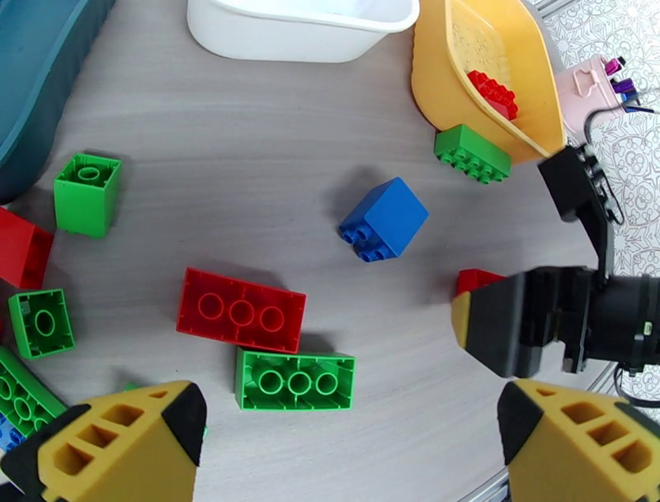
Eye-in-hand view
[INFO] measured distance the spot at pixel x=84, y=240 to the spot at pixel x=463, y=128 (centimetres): 26.7
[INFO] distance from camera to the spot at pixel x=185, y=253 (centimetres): 17.4
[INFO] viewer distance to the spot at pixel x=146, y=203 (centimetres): 16.7
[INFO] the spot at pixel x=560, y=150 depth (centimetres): 18.5
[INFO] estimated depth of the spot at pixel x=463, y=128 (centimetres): 24.5
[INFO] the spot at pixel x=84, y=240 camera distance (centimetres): 14.7
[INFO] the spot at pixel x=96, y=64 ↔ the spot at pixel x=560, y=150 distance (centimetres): 30.8
